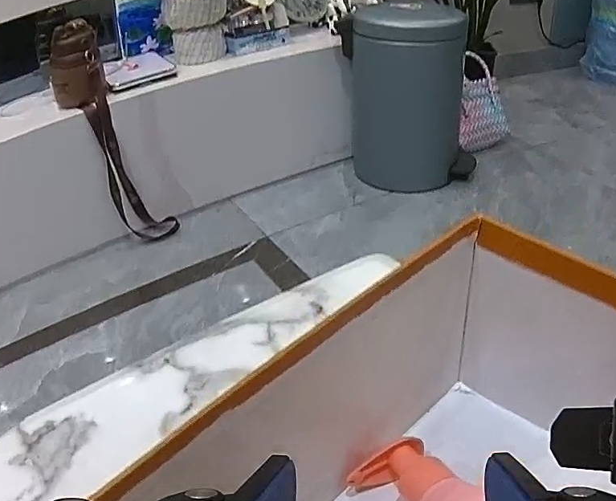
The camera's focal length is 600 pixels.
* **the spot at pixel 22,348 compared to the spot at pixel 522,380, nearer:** The spot at pixel 522,380.
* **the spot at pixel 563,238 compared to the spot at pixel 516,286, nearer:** The spot at pixel 516,286.
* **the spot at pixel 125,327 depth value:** 100.6 centimetres.
